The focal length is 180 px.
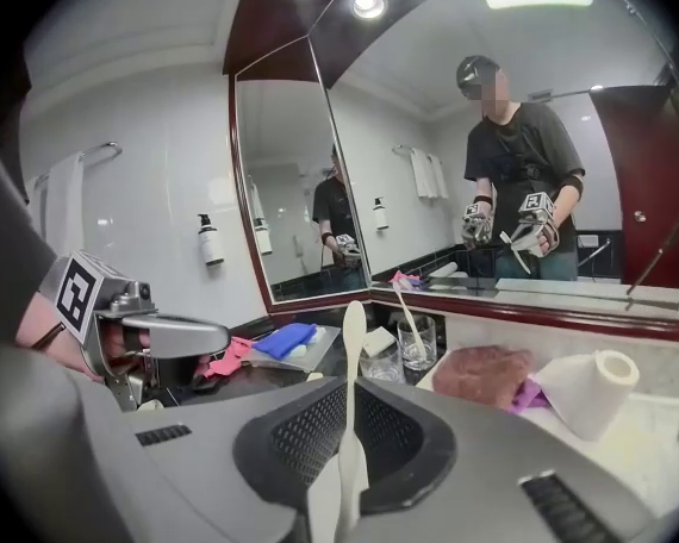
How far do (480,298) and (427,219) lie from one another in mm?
1131

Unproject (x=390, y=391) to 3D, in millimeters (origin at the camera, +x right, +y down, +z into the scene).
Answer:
(27, 64, 82)

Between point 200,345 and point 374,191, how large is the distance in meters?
1.007

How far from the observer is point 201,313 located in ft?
1.712

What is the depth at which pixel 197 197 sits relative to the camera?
0.512 metres

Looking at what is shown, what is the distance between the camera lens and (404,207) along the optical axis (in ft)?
3.542

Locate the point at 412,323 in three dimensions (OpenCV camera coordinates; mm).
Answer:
(156, 110, 352)

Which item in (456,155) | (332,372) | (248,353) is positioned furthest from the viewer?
(456,155)

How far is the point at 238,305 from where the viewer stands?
0.590 meters

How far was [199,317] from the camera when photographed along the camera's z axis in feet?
1.696

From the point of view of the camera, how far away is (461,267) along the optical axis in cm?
151.7

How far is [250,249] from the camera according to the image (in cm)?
60.7

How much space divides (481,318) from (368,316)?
328mm

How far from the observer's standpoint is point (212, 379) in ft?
1.353

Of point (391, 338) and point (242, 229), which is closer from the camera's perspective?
point (391, 338)

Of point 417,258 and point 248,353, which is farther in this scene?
point 417,258

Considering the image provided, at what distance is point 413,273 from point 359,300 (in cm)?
74.7

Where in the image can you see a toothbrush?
(353,381)
